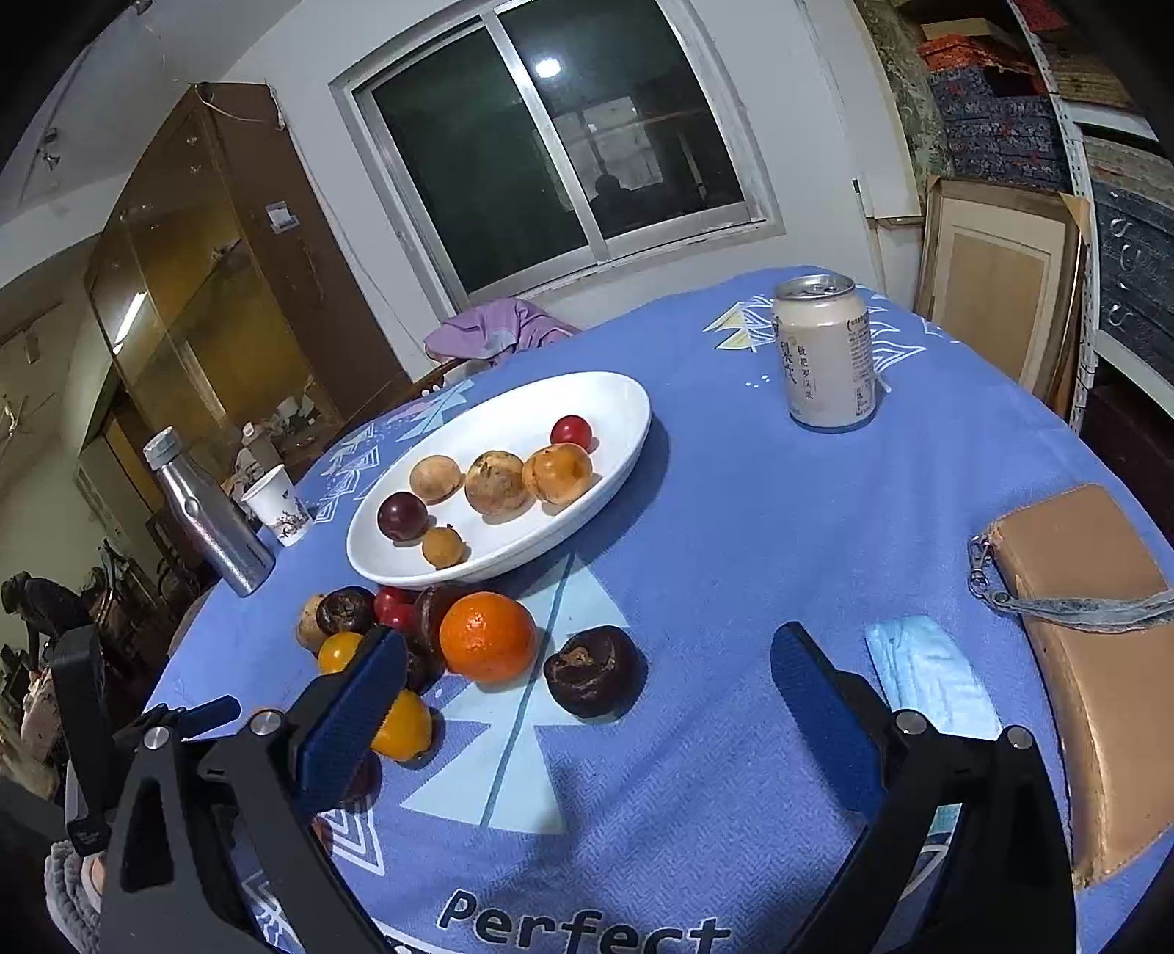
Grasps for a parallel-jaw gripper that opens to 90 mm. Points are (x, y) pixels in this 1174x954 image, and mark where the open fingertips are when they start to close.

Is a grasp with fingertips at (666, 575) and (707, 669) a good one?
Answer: No

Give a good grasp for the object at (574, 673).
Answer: [[540, 720], [657, 638]]

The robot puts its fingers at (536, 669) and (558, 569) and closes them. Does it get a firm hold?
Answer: No

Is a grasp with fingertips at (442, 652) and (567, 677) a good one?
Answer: No

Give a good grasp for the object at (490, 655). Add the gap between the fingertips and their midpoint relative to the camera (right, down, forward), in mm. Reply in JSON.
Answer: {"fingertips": [[452, 698], [553, 610]], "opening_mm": 68, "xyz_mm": [-43, 75, 210]}

